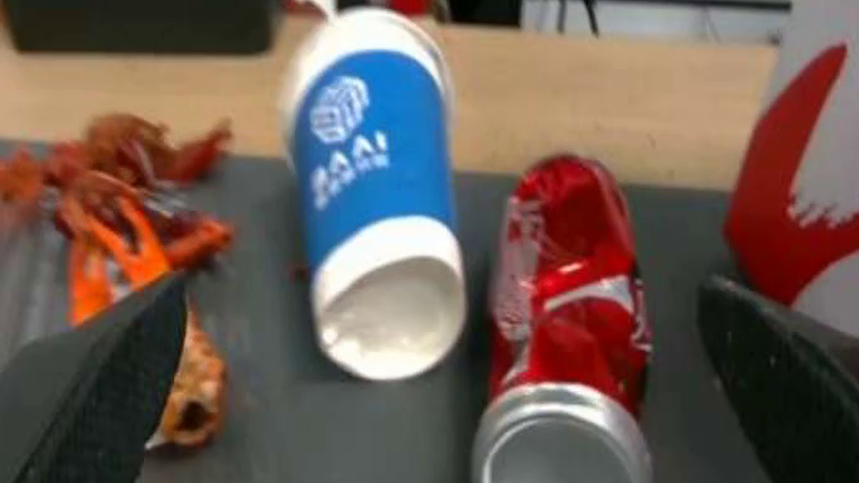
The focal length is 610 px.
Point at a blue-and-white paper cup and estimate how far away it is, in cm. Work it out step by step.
Position in the image: (367, 95)
Opposite edges: (299, 198), (452, 189)
Apparent size = sqrt((452 - 299)^2 + (198 - 189)^2) = 153 px
True size: about 6.7 cm
Distance from the camera = focal length * true size / apparent size = 610 * 6.7 / 153 = 26.7 cm
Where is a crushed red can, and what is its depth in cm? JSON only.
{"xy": [560, 445], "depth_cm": 18.5}
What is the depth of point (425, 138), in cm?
27.1
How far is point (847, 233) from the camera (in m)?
0.220
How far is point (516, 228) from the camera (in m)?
0.257
